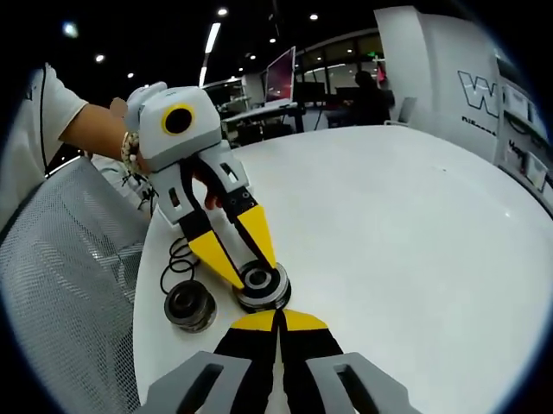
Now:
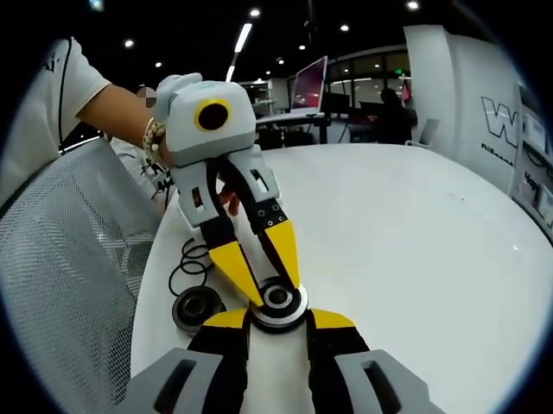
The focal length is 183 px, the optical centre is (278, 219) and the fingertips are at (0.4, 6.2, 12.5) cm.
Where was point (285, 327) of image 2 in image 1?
[267, 306]
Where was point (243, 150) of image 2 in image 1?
[211, 147]
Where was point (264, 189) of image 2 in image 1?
[234, 179]
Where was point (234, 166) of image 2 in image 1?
[205, 163]
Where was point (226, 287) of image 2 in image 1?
[212, 278]
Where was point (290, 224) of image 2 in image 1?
[261, 209]
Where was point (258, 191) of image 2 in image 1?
[229, 182]
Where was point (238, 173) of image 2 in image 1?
[210, 169]
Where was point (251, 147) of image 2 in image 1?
[219, 143]
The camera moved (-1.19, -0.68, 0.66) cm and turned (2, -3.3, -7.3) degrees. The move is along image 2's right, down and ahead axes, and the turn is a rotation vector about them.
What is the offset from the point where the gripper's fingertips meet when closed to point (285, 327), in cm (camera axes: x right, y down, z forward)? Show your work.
In image 1: (267, 306)
Lens distortion: too large to triangulate
Depth: about 10.9 cm
Right of the camera: about 0.5 cm
Down from the camera: about 7.3 cm
From the fingertips = (right, down, depth) - fingertips = (0.5, 7.3, 10.9) - (0.4, 6.2, 12.5) = (0.1, 1.1, -1.6) cm
Between the fingers? maybe
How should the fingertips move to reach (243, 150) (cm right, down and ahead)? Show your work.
In image 1: (211, 147)
Lens distortion: too large to triangulate
Depth: about 14.8 cm
Right of the camera: about -3.1 cm
Down from the camera: about -6.0 cm
From the fingertips = (right, down, depth) - fingertips = (-3.1, -6.0, 14.8) - (0.4, 6.2, 12.5) = (-3.5, -12.2, 2.3) cm
Between the fingers? no
